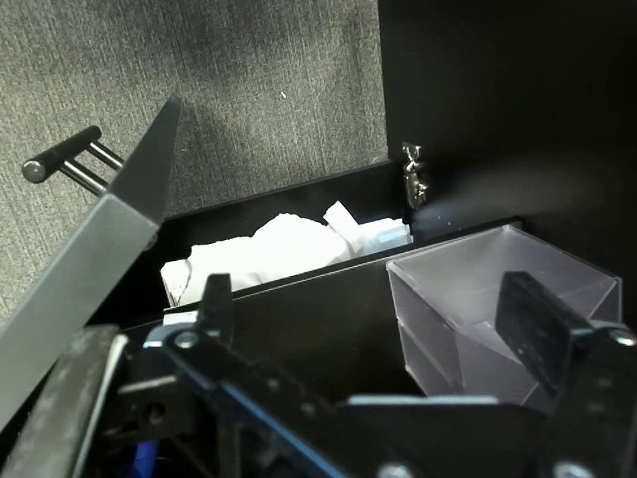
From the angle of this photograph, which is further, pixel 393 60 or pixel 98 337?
pixel 393 60

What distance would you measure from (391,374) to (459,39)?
39.5 centimetres

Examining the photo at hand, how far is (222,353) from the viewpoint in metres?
0.108

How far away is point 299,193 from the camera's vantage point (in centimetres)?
84.7

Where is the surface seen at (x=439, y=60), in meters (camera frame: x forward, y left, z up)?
(0.637, -0.151, 0.226)

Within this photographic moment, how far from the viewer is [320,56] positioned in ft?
2.976

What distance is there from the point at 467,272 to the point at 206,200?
23.10 inches

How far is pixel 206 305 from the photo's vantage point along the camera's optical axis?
13.2 cm

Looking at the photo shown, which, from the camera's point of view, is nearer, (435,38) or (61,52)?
(435,38)

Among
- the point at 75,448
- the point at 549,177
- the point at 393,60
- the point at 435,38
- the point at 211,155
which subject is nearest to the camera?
the point at 75,448

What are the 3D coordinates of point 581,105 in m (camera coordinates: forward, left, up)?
(0.433, -0.220, 0.112)

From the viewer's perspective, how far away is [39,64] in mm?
848

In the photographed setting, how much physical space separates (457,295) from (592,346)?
1.272 feet

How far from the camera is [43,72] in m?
0.854

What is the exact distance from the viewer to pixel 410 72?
0.716 m

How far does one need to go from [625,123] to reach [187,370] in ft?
1.340

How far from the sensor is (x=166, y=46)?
867mm

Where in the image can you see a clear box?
(455, 301)
